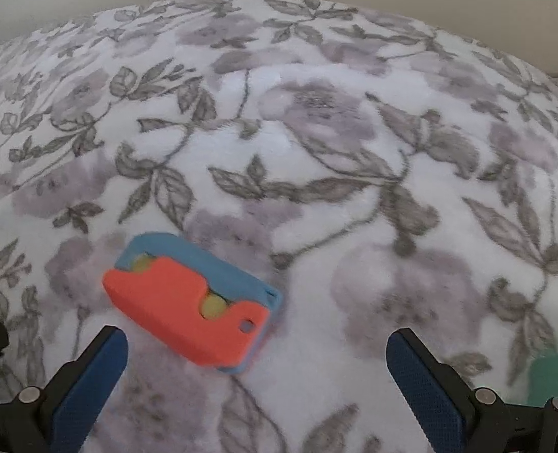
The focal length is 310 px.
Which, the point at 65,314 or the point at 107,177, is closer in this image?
the point at 65,314

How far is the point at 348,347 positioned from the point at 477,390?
2.46 inches

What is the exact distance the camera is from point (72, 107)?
0.690 feet

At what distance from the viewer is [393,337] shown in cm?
10.1

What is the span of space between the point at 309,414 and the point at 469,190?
0.142m

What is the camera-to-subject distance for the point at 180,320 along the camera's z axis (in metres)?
0.109

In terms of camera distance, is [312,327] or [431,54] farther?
[431,54]

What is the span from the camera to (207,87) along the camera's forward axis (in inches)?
7.66

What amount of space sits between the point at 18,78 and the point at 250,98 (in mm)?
345

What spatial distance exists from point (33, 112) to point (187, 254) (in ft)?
0.818

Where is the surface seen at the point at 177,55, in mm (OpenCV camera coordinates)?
(-84, -147, 228)

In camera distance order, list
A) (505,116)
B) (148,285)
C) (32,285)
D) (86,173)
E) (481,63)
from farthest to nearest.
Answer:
1. (481,63)
2. (505,116)
3. (86,173)
4. (32,285)
5. (148,285)

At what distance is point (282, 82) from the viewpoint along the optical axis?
19.4 cm

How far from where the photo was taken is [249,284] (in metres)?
0.120

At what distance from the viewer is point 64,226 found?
0.507 ft

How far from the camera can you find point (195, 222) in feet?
0.496

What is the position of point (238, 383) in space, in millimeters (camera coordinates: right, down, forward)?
(-16, 65, 116)

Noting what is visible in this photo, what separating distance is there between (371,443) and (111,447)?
115 millimetres

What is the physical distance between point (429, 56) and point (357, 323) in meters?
0.227

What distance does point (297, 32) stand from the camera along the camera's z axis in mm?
233

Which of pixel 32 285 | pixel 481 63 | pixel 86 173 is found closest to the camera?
pixel 32 285

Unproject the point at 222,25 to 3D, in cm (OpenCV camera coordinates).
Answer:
(-5.0, -19.0, 24.8)

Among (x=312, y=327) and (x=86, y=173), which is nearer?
(x=312, y=327)
